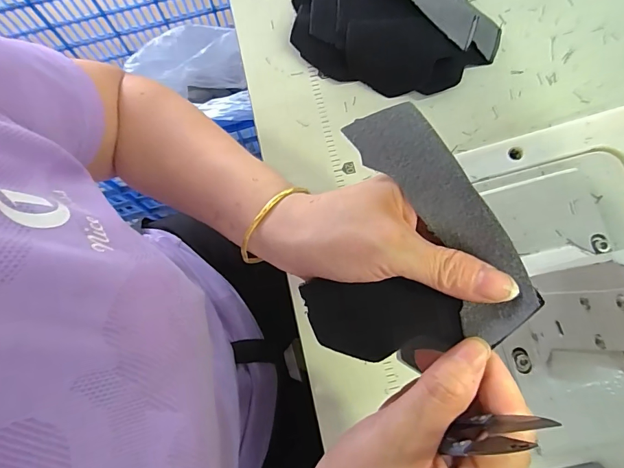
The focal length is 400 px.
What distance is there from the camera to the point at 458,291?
0.621 feet

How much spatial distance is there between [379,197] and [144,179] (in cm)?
18.8

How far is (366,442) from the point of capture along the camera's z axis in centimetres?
17.8

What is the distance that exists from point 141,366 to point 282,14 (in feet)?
1.18

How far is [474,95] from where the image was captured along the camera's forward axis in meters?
0.38

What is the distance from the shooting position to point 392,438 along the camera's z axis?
0.559 ft

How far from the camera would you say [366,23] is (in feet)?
1.19

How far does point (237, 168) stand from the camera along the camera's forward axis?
0.823 feet

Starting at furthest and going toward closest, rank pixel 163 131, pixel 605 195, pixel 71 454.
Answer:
pixel 605 195 → pixel 163 131 → pixel 71 454

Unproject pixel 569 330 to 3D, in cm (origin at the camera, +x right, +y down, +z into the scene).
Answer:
(16.3, 6.1, 25.5)

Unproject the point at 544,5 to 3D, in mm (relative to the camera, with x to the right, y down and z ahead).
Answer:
(228, -224, 396)

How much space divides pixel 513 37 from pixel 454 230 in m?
0.30

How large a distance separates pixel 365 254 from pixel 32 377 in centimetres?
14.4

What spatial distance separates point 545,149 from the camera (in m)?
0.34

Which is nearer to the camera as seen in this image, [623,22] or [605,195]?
[605,195]

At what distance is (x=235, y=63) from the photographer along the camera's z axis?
2.401 feet

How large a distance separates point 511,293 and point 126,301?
0.567ft

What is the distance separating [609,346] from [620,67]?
0.30 m

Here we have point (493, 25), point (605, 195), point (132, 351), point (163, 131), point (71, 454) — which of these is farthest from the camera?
point (493, 25)

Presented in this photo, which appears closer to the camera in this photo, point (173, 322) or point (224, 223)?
point (173, 322)

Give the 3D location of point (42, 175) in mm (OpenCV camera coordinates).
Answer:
(-139, -30, 207)

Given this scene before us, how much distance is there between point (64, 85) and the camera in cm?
24.6

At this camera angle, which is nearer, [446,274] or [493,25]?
[446,274]
